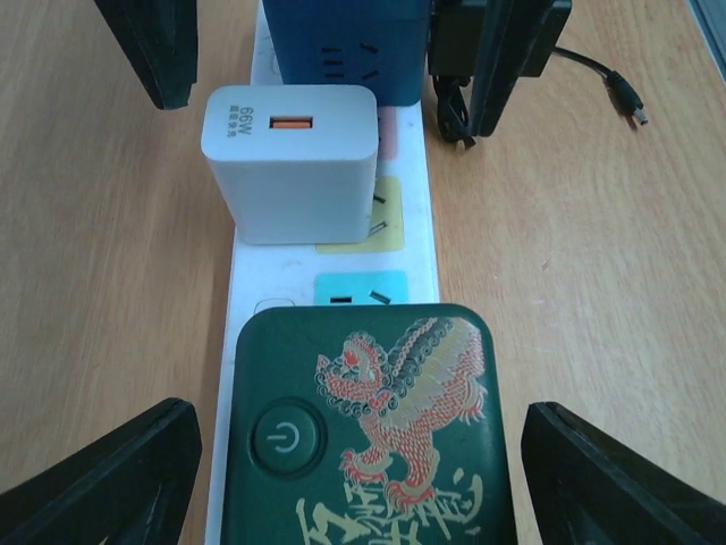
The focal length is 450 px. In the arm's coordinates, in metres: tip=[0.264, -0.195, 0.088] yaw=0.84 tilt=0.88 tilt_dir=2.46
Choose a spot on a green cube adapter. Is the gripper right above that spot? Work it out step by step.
Green cube adapter: pixel (363, 443)
Where the gripper would land: (362, 426)
Gap right in the image ≈ 0.001 m
Gap up in the image ≈ -0.004 m
Image right, in the arm's axes = (cos(yaw), sin(yaw)) = (cos(0.84), sin(0.84)) = (0.667, 0.745)
Image up, in the arm's axes = (-sin(yaw), cos(yaw)) = (-0.745, 0.667)
Move = gap right * image right + gap up * image up = 0.001 * (0.667, 0.745) + (-0.004) * (-0.745, 0.667) = (0.004, -0.002) m
Goal = tip + move = (0.264, -0.195) + (0.004, -0.002) = (0.268, -0.197) m
Length of the move = sqrt(0.004^2 + (-0.002)^2) = 0.004 m
Lined up (within 0.02 m)? 0.004 < 0.02, so yes
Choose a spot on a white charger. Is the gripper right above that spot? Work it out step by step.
White charger: pixel (293, 170)
Where the gripper would land: (362, 426)
Gap right in the image ≈ -0.021 m
Gap up in the image ≈ 0.070 m
Image right, in the arm's axes = (cos(yaw), sin(yaw)) = (cos(0.84), sin(0.84)) = (0.667, 0.745)
Image up, in the arm's axes = (-sin(yaw), cos(yaw)) = (-0.745, 0.667)
Move = gap right * image right + gap up * image up = -0.021 * (0.667, 0.745) + 0.070 * (-0.745, 0.667) = (-0.066, 0.031) m
Goal = tip + move = (0.264, -0.195) + (-0.066, 0.031) = (0.198, -0.164) m
Length of the move = sqrt((-0.066)^2 + 0.031^2) = 0.073 m
Lined up (within 0.02 m)? 0.073 >= 0.02, so no
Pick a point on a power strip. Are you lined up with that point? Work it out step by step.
Power strip: pixel (422, 216)
Where the gripper would land: (362, 426)
Gap right in the image ≈ 0.020 m
Gap up in the image ≈ 0.082 m
Image right, in the arm's axes = (cos(yaw), sin(yaw)) = (cos(0.84), sin(0.84)) = (0.667, 0.745)
Image up, in the arm's axes = (-sin(yaw), cos(yaw)) = (-0.745, 0.667)
Move = gap right * image right + gap up * image up = 0.020 * (0.667, 0.745) + 0.082 * (-0.745, 0.667) = (-0.048, 0.070) m
Goal = tip + move = (0.264, -0.195) + (-0.048, 0.070) = (0.216, -0.125) m
Length of the move = sqrt((-0.048)^2 + 0.070^2) = 0.085 m
Lined up (within 0.02 m)? 0.085 >= 0.02, so no
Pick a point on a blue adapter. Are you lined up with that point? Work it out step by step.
Blue adapter: pixel (346, 45)
Where the gripper would land: (362, 426)
Gap right in the image ≈ -0.008 m
Gap up in the image ≈ 0.131 m
Image right, in the arm's axes = (cos(yaw), sin(yaw)) = (cos(0.84), sin(0.84)) = (0.667, 0.745)
Image up, in the arm's axes = (-sin(yaw), cos(yaw)) = (-0.745, 0.667)
Move = gap right * image right + gap up * image up = -0.008 * (0.667, 0.745) + 0.131 * (-0.745, 0.667) = (-0.103, 0.081) m
Goal = tip + move = (0.264, -0.195) + (-0.103, 0.081) = (0.161, -0.114) m
Length of the move = sqrt((-0.103)^2 + 0.081^2) = 0.131 m
Lined up (within 0.02 m)? 0.131 >= 0.02, so no
